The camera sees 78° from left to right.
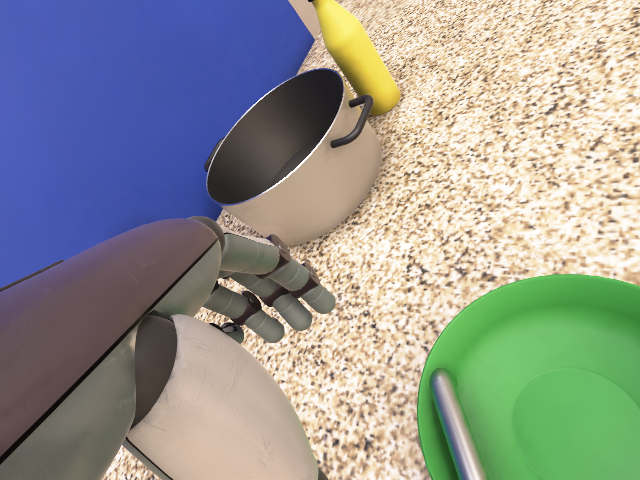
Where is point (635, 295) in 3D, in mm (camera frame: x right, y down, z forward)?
(215, 38, 270)

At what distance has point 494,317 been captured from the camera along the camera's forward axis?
0.333 meters

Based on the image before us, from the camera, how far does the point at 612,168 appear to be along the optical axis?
1.247 feet

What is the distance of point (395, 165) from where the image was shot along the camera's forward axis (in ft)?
1.860

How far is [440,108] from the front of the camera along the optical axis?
57.7 centimetres

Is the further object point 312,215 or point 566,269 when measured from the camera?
point 312,215

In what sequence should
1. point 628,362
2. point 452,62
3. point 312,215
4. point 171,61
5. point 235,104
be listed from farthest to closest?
1. point 235,104
2. point 171,61
3. point 452,62
4. point 312,215
5. point 628,362

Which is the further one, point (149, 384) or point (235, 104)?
point (235, 104)

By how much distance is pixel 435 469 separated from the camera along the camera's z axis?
282 mm

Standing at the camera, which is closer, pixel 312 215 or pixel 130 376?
pixel 130 376

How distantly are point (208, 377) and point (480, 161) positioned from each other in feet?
1.549

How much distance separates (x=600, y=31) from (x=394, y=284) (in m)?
0.397

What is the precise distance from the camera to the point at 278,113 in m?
0.695

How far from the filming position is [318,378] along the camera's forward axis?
17.59 inches

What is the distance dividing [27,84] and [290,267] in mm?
595

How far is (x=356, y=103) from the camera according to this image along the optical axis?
1.673ft

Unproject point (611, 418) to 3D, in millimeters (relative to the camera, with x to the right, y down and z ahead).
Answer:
(204, 125, 277)

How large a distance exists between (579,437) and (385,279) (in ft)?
0.767

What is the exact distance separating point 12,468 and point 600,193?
450 millimetres

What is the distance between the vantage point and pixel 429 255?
17.68 inches

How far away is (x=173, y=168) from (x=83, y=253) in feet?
2.243

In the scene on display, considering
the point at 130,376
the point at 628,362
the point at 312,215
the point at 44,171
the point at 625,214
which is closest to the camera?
the point at 130,376

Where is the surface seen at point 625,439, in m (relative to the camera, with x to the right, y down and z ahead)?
(0.206, 0.134, 0.267)
